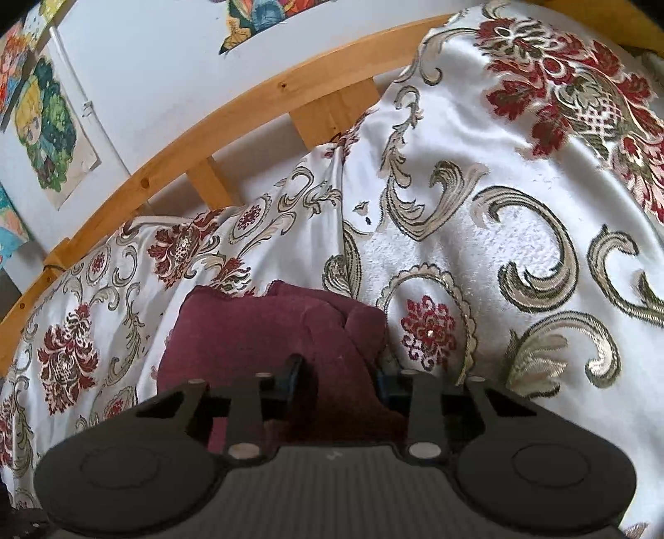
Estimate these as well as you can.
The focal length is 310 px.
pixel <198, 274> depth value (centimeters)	34.2
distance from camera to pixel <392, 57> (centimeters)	29.6
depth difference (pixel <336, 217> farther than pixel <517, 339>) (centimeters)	12.3
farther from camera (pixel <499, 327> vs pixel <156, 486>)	pixel <499, 327>
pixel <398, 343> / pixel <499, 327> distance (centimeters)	6.2
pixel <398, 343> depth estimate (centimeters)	17.2
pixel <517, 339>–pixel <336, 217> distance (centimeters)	16.6
